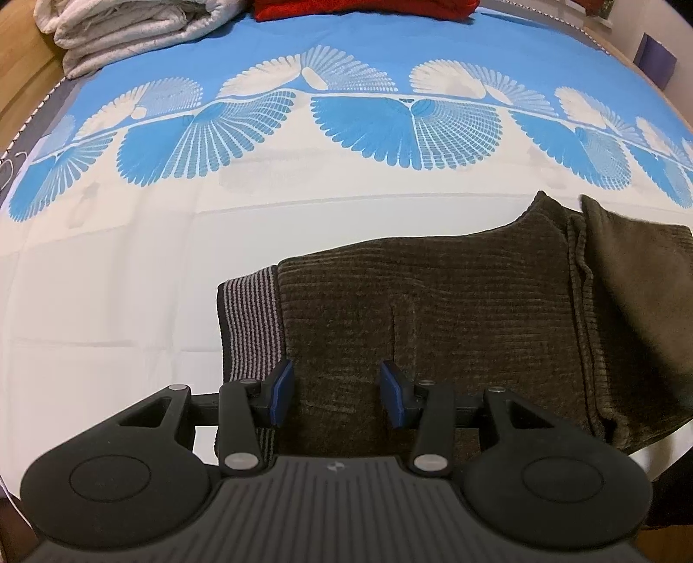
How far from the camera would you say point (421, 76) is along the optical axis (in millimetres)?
427

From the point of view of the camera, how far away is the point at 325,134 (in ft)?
1.163

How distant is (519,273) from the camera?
24.5cm

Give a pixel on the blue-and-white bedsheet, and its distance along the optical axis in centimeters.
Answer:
(131, 269), 27.8 centimeters

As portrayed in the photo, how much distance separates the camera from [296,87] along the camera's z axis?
404 millimetres

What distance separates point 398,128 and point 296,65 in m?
0.234

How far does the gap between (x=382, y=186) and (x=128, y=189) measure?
30.5 cm

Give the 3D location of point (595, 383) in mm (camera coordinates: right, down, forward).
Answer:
(223, 82, 206)

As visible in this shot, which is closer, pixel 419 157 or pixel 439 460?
pixel 439 460

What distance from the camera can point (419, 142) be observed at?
0.352 meters

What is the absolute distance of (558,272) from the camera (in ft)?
0.808

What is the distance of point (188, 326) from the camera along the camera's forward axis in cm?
25.5

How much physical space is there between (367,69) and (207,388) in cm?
50.0

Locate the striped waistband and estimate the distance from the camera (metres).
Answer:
[248,320], 0.206 metres

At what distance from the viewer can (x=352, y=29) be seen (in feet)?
1.694

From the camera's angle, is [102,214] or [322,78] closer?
[102,214]

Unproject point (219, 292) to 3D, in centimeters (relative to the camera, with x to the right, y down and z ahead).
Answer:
(-8.3, 0.2, 21.5)

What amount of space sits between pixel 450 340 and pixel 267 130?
320 millimetres

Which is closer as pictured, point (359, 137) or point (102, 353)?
point (102, 353)

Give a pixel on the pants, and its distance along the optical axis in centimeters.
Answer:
[411,312], 22.1 centimeters
